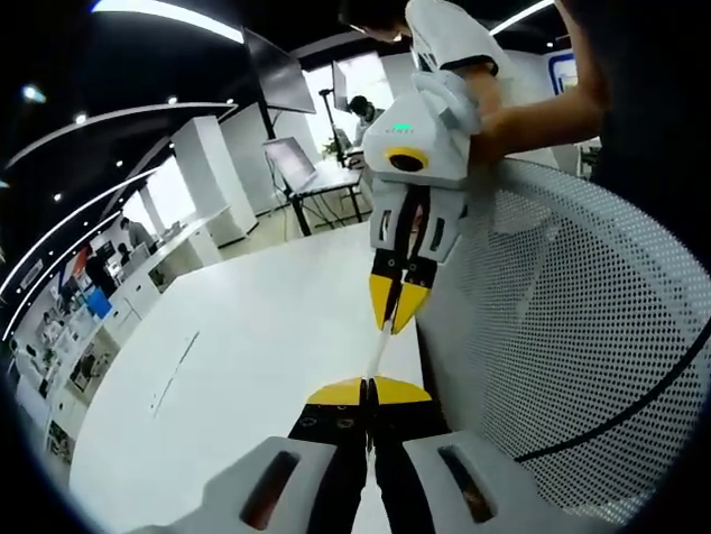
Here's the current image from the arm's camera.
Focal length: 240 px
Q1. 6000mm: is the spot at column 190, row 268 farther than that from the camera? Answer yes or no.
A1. No.

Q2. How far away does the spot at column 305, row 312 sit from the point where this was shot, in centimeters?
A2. 50.4cm.

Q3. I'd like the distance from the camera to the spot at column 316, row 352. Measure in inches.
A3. 15.7in.

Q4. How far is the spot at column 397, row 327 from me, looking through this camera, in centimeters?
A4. 19.8cm.

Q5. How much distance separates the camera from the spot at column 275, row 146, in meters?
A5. 0.837m.

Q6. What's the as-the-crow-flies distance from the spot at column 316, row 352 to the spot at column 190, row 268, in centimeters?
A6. 344.7cm.

